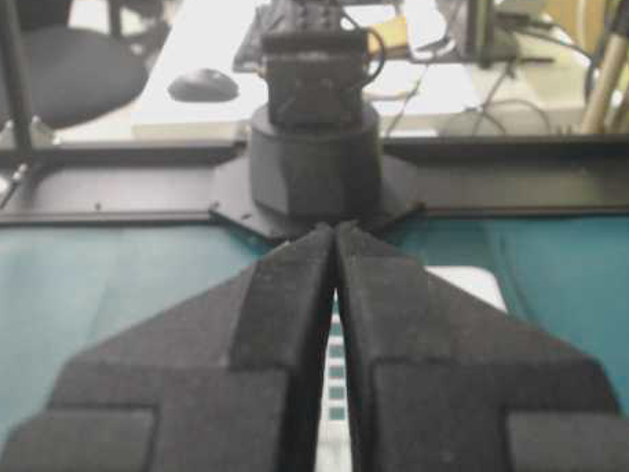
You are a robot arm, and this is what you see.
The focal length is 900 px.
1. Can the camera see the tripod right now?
no
2. Check whether pixel [324, 211] lies at a greater depth than the office chair.
no
3. Which one is farther, camera-wise: pixel [226, 26] or pixel [52, 256]?
pixel [226, 26]
4. Please tell me the depth of the white desk @ [222, 44] as seen from the camera. No need to be exact.
51 in
5. How far off is pixel [205, 121] from whoever took this picture? No need to be exact.
41 in
